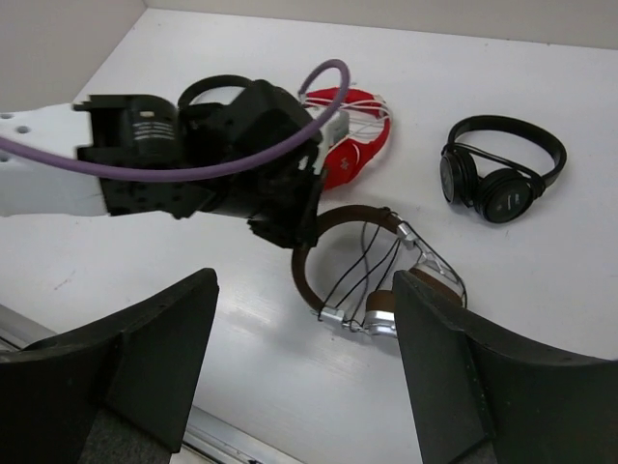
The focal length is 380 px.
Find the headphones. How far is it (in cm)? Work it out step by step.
Location: (500, 195)
Opposite edges: (447, 142), (544, 189)
Apparent size = sqrt((544 - 447)^2 + (189 - 142)^2) = 108 px
Actual size ≈ 13.2 cm
Distance from the camera = focal length * actual size / apparent size = 380 * 13.2 / 108 = 46.4 cm
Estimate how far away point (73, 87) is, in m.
0.79
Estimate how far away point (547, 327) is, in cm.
42.9
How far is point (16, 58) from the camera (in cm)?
68.4
